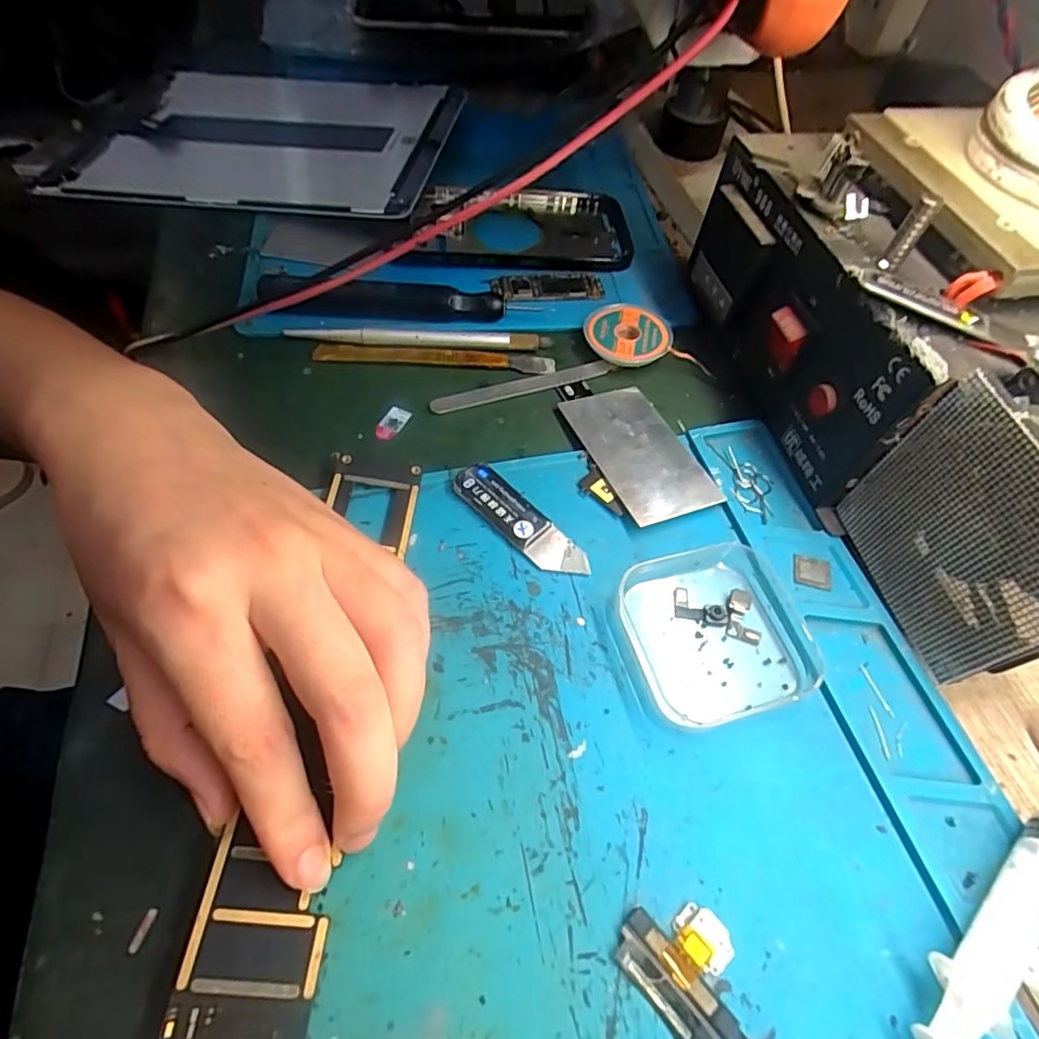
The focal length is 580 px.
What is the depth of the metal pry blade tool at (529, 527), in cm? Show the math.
Opposite edges: (463, 468), (585, 575)
Real span across the line of sight ≈ 6.7 cm
Span in the image = sqrt((585 - 463)^2 + (575 - 468)^2) = 162 px
Depth = focal length * real span / span in the image = 580 * 6.7 / 162 = 24.0 cm
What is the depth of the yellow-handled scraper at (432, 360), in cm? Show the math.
Opposite edges: (312, 352), (555, 364)
Real span across the line of sight ≈ 12.2 cm
Span in the image = sqrt((555 - 312)^2 + (364 - 352)^2) = 243 px
Depth = focal length * real span / span in the image = 580 * 12.2 / 243 = 29.1 cm
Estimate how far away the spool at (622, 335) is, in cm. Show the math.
Opposite edges: (583, 335), (672, 335)
Real span across the line of sight ≈ 4.6 cm
Span in the image = 672 - 583 = 89 px
Depth = focal length * real span / span in the image = 580 * 4.6 / 89 = 30.0 cm
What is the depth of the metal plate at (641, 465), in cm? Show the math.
Opposite edges: (560, 403), (724, 500)
Real span across the line of sight ≈ 8.8 cm
Span in the image = sqrt((724 - 560)^2 + (500 - 403)^2) = 191 px
Depth = focal length * real span / span in the image = 580 * 8.8 / 191 = 26.7 cm
